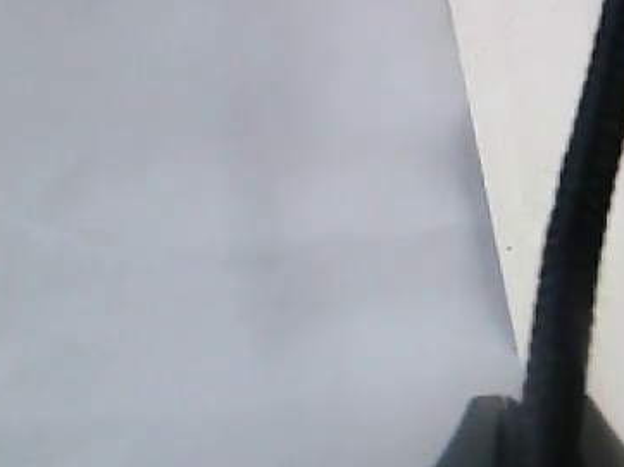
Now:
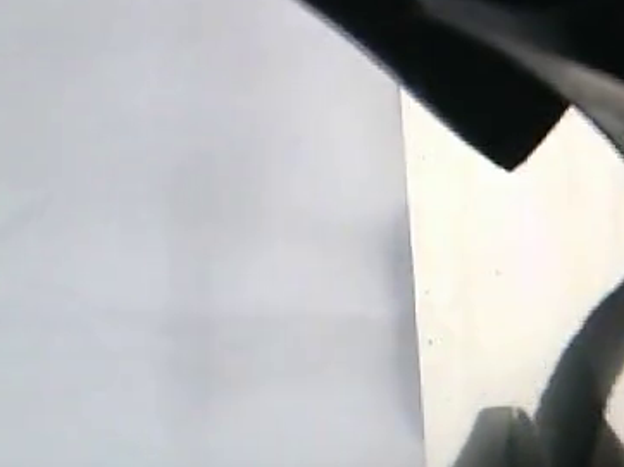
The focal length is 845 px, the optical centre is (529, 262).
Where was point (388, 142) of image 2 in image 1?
[442, 41]
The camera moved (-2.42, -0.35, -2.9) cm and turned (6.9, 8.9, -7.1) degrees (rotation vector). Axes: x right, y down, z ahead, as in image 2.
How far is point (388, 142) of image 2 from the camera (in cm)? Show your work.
Match in image 1: (442, 41)
Lens distortion: small
Without the rotation = (442, 41) rotated by (-6.9, -8.9, 7.1) degrees = (332, 125)
Parallax in x = 332 - 388 = -56 px
Pixels from centre = 332 - 529 = -197 px
Depth = (focal length · move right - pixels from centre · move ahead) / parallax = (845 · (-2.42) - (-197) · (-2.9)) / (-56) = (-2044.9 - 571.3) / (-56) = -2616.2 / (-56) = 46.7 cm
